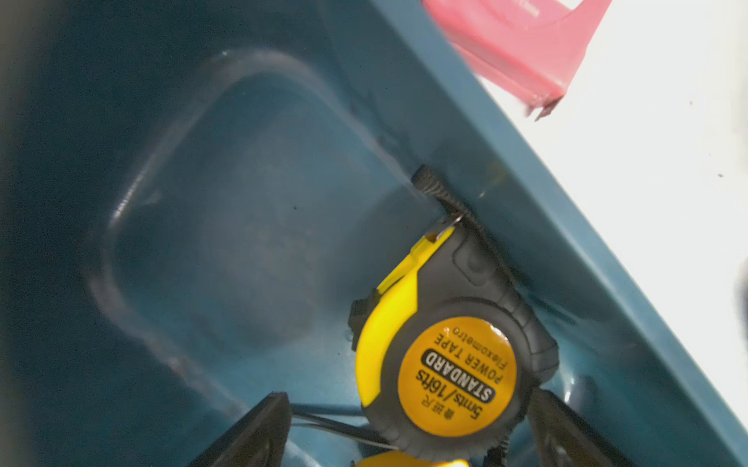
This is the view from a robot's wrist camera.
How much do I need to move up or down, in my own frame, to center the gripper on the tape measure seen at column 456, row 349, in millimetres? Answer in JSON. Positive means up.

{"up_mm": 23}

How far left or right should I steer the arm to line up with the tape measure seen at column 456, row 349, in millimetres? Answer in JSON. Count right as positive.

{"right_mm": 21}

